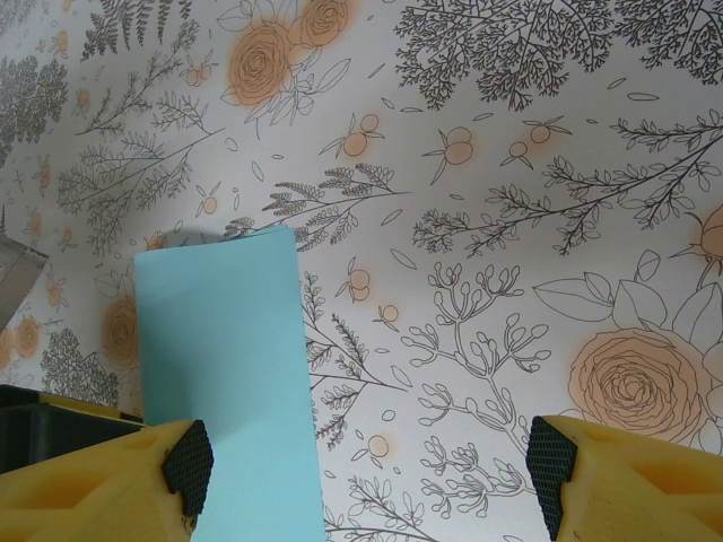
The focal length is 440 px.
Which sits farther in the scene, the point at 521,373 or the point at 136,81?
the point at 136,81

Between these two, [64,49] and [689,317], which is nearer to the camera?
[689,317]

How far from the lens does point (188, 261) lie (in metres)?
0.237

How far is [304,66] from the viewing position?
0.698 ft

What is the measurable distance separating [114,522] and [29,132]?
370 mm

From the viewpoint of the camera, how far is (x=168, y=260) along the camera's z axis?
0.799 ft

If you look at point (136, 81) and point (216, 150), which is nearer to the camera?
point (216, 150)

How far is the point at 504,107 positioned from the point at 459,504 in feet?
0.496

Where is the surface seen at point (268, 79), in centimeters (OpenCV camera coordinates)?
(-4.9, -9.7, 22.2)

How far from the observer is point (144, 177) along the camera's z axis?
0.859 ft

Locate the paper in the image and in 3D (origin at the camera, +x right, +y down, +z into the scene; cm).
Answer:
(220,361), at (-7.2, 4.6, 22.1)

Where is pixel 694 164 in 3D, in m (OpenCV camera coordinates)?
(0.105, -0.034, 0.139)

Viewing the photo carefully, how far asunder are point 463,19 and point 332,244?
0.352ft

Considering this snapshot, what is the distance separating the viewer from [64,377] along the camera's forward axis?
28.5cm

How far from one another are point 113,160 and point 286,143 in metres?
0.137

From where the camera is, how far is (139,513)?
0.217 ft

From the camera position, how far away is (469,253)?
0.170 meters

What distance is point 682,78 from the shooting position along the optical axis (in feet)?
0.465
